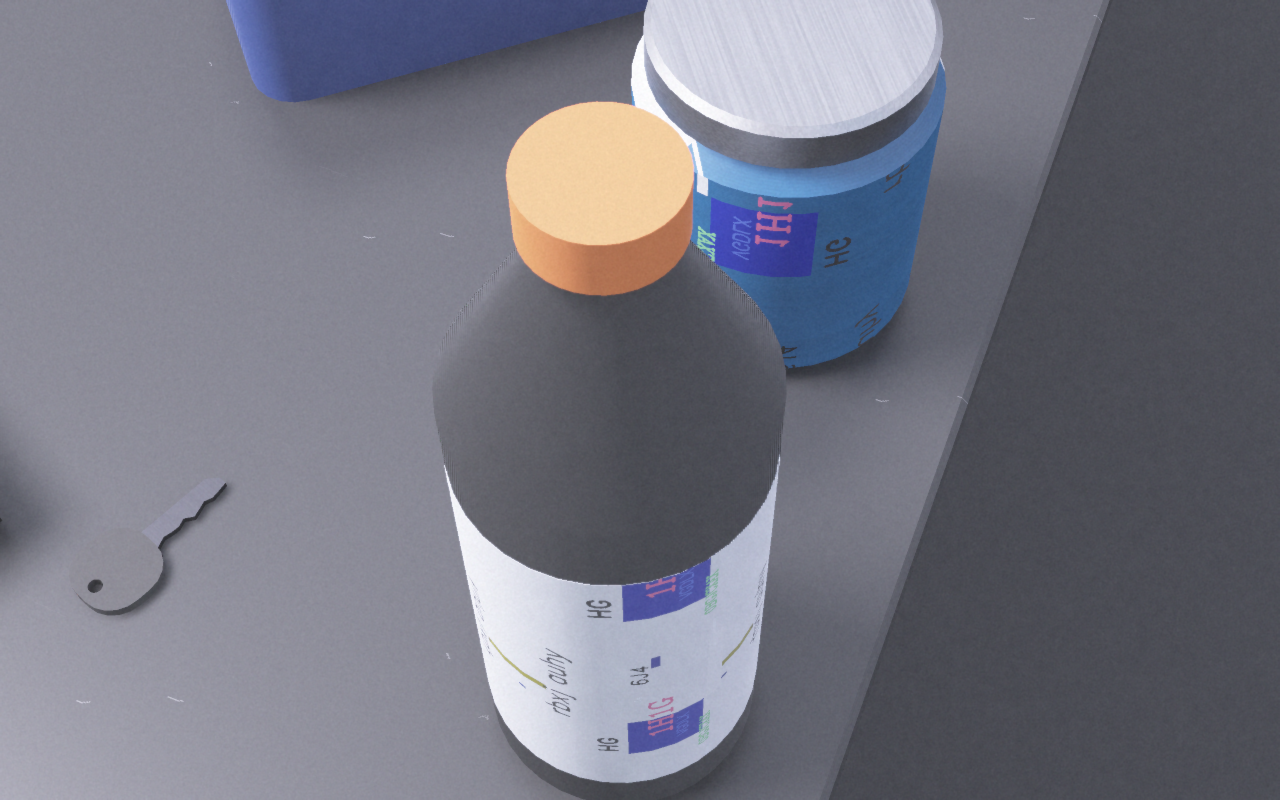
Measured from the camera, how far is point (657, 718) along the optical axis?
378mm

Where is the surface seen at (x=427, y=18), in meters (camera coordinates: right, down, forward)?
(-0.067, -0.120, 0.539)

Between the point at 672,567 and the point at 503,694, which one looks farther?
the point at 503,694

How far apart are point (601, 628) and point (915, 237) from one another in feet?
0.601

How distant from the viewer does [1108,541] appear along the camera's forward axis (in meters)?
1.138

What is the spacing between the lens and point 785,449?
476mm

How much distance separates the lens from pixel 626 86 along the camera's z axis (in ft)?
1.808

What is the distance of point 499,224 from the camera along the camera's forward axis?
52.0 cm

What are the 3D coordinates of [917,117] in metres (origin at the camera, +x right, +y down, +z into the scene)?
(0.069, -0.070, 0.425)

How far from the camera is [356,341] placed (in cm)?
49.7

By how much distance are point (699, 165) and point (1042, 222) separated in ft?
2.990

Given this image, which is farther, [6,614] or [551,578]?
[6,614]

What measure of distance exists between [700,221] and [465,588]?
114 millimetres

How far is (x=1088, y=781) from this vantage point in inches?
41.25

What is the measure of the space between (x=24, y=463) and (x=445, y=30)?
7.36 inches

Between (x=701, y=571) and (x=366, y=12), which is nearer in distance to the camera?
(x=701, y=571)

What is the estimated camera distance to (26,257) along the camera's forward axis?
51.5 cm
